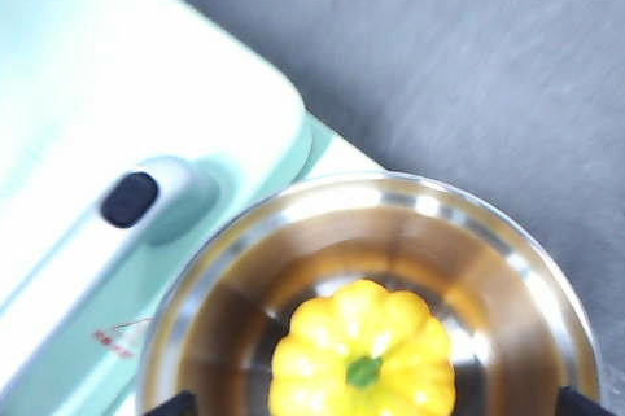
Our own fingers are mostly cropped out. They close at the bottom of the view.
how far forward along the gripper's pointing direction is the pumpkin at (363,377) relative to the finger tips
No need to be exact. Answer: Approximately 9 centimetres.
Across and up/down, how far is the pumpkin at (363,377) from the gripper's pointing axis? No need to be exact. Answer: 1 centimetre left; 5 centimetres down.
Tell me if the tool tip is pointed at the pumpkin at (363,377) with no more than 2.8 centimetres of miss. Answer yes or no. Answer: No
